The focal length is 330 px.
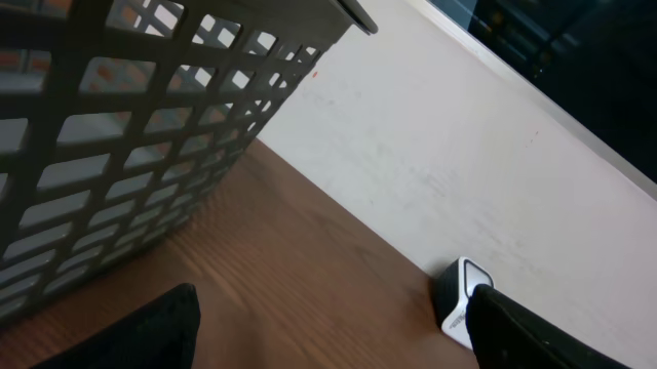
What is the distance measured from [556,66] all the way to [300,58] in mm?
526

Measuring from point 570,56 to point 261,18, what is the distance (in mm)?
595

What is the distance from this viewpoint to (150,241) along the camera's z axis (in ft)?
0.943

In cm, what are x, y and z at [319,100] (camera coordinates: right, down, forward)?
(-2.0, -15.4, 60.9)

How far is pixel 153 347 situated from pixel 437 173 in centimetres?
57.8

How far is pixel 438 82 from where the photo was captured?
1.824 feet

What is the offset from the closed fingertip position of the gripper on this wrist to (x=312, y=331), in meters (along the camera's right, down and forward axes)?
(-0.019, 0.129, 0.273)

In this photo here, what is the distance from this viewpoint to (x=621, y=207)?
21.59 inches

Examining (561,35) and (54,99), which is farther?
(561,35)

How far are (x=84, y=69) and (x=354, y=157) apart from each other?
1.783ft

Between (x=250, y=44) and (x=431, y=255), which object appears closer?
(x=250, y=44)

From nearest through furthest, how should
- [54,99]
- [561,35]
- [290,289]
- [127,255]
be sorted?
[54,99], [127,255], [290,289], [561,35]

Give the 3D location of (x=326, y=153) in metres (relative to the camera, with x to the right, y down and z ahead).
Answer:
(-0.007, -0.061, 0.636)

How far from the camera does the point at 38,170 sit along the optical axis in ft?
0.370

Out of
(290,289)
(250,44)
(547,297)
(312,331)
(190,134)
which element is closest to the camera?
(250,44)

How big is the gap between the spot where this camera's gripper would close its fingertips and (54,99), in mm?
99

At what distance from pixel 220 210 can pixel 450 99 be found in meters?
0.408

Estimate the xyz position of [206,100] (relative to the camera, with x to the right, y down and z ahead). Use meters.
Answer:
(-0.062, -0.042, 0.167)

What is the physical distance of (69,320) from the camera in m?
0.235

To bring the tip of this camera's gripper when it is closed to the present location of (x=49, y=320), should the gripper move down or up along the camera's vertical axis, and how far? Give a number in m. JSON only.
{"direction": "down", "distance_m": 0.060}

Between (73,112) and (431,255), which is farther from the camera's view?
(431,255)

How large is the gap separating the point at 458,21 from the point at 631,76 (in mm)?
288

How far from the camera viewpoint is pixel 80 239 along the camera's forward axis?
0.178 meters

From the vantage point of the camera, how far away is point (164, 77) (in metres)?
0.126

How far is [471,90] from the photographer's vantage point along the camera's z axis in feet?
1.799

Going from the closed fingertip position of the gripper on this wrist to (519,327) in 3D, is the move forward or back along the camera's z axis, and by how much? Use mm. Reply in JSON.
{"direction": "back", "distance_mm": 25}

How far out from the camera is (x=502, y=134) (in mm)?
557
